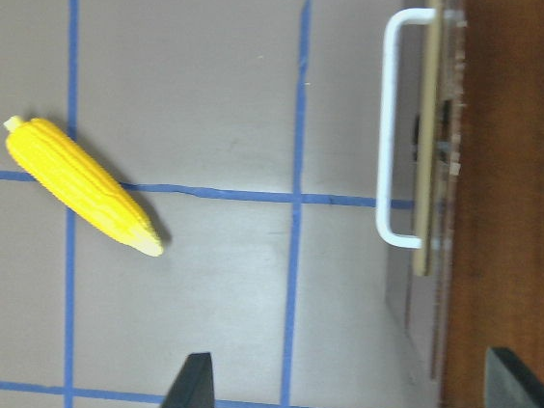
Prompt: Is the fingertip distance to the corn seen at (40, 147) shorter than 80 centimeters?
Options: No | Yes
Response: Yes

